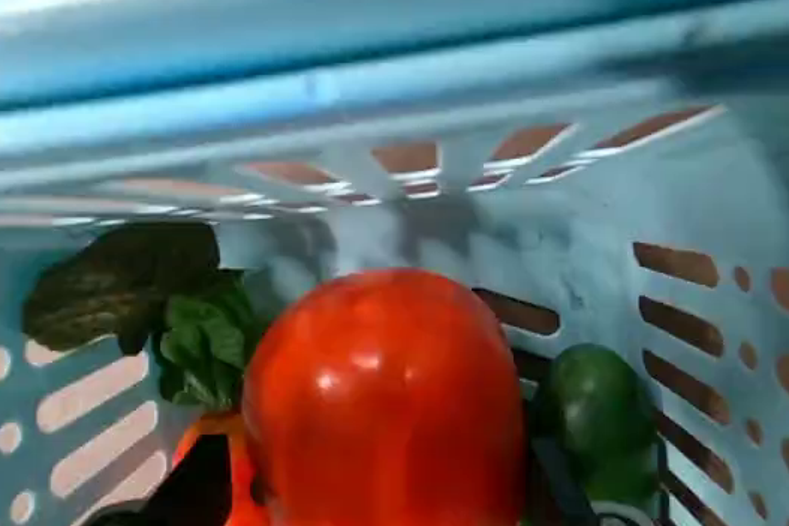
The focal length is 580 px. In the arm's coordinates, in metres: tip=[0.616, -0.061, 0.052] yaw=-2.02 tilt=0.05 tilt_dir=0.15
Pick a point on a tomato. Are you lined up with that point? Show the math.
Tomato: pixel (384, 396)
Where the gripper would land: (381, 448)
Error right in the image ≈ 0.003 m
Error up in the image ≈ 0.025 m
Image right, in the arm's axes = (cos(yaw), sin(yaw)) = (cos(-2.02), sin(-2.02)) = (-0.434, -0.901)
Image up, in the arm's axes = (-sin(yaw), cos(yaw)) = (0.901, -0.434)
Move = error right × image right + error up × image up = 0.003 × (-0.434, -0.901) + 0.025 × (0.901, -0.434) = (0.021, -0.014) m
Target = tip + move = (0.616, -0.061) + (0.021, -0.014) = (0.637, -0.075) m
Length of the move = √(0.021² + (-0.014)²) = 0.025 m
Lined up (within 0.02 m)? 0.025 ≥ 0.02, so no
